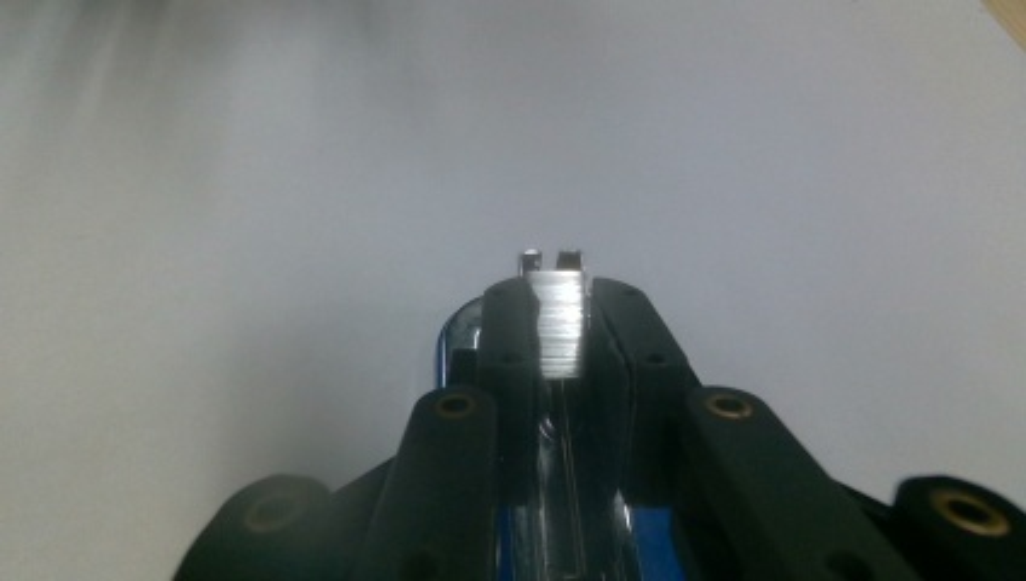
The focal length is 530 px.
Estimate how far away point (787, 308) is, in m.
0.159
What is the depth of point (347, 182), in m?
0.183
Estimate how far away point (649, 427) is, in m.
0.075
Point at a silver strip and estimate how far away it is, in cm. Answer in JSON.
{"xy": [557, 325], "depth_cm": 9.6}
